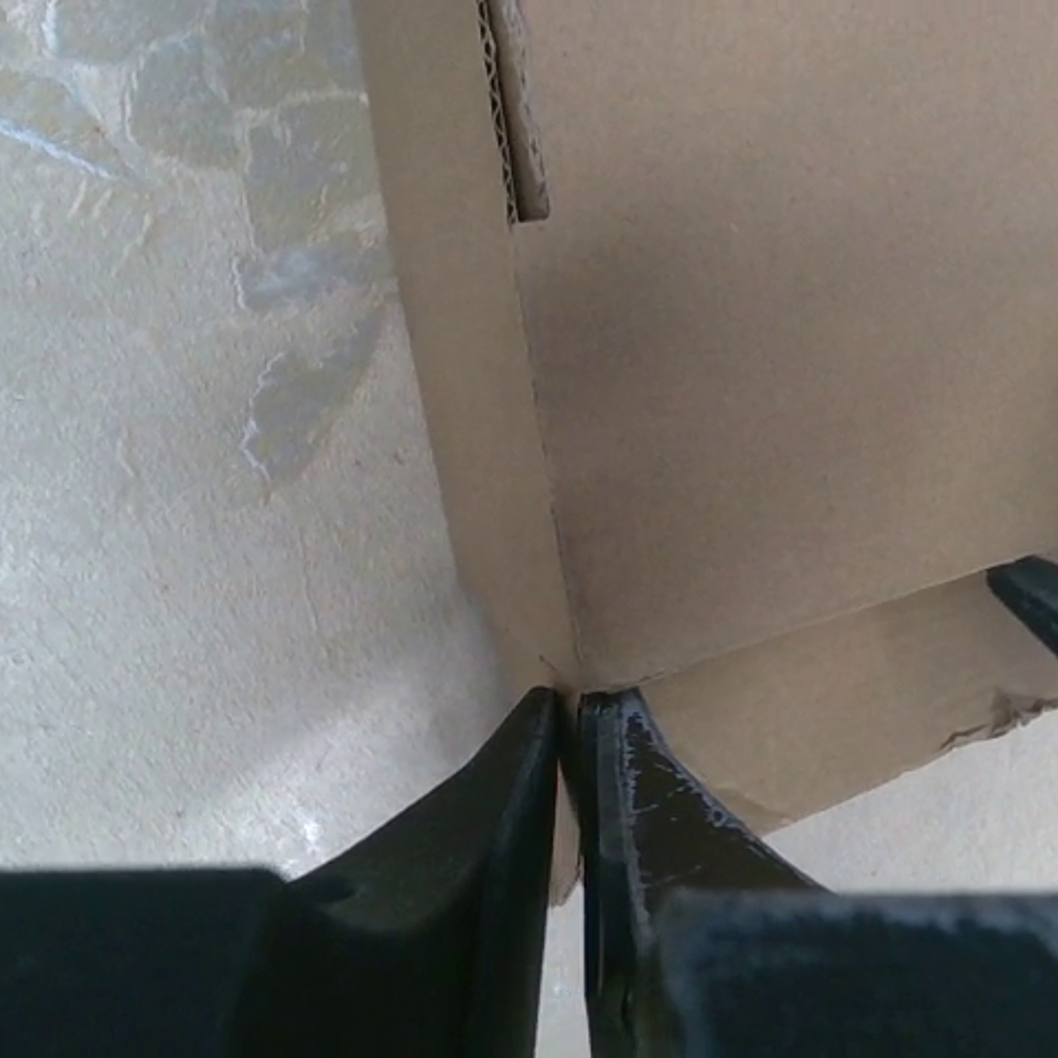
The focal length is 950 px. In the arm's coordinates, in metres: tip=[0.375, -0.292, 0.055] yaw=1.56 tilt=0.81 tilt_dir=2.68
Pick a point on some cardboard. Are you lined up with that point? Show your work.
Cardboard: at (787, 406)
Going straight down, the gripper lands at: (511, 639)
Error right in the picture ≈ 0.020 m
Error up in the picture ≈ 0.044 m
Picture right, in the arm's axes = (cos(yaw), sin(yaw)) = (cos(1.56), sin(1.56)) = (0.011, 1.000)
Picture up, in the arm's axes = (-sin(yaw), cos(yaw)) = (-1.000, 0.011)
Move = error right × picture right + error up × picture up = 0.020 × (0.011, 1.000) + 0.044 × (-1.000, 0.011) = (-0.044, 0.020) m
Target = tip + move = (0.375, -0.292) + (-0.044, 0.020) = (0.331, -0.272) m
Length of the move = √((-0.044)² + 0.020²) = 0.048 m
Lined up (within 0.02 m)? 0.048 ≥ 0.02, so no
